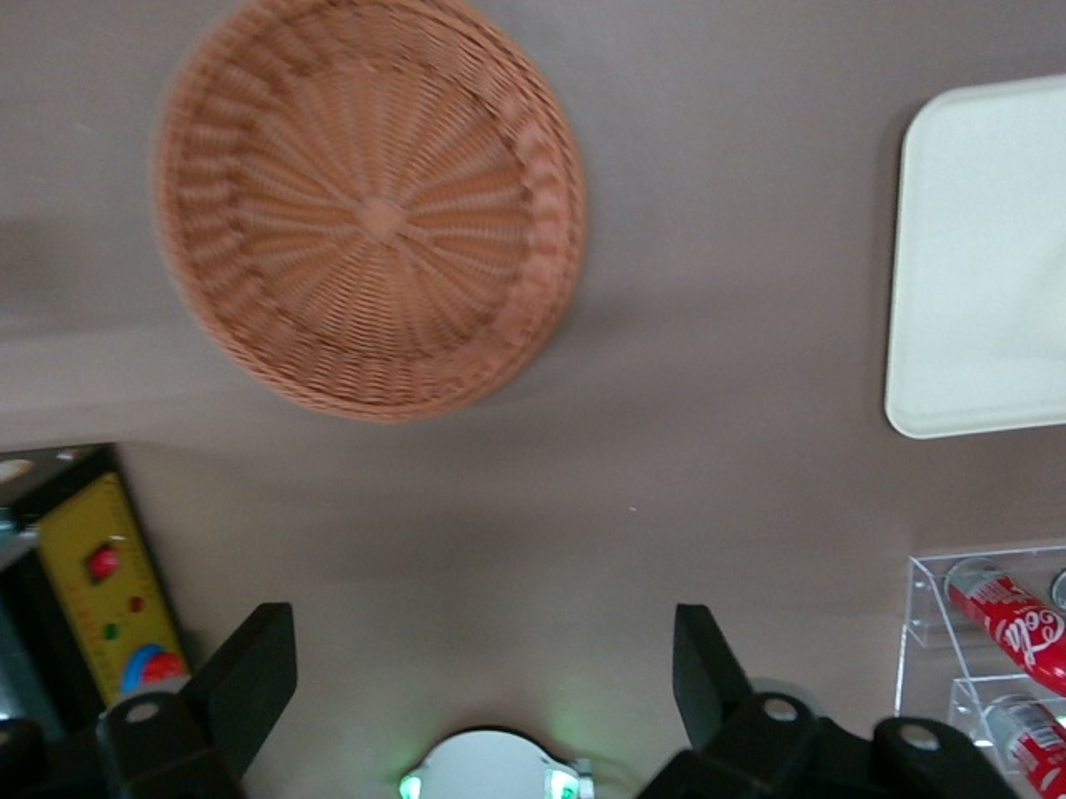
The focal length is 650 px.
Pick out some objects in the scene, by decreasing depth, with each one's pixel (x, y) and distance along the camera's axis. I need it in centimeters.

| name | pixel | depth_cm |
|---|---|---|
| clear acrylic rack | [950, 669] | 62.4 |
| white plastic tray | [978, 335] | 51.3 |
| black yellow control box | [87, 621] | 51.2 |
| round wicker basket | [377, 208] | 48.1 |
| red soda bottle | [1031, 633] | 46.6 |

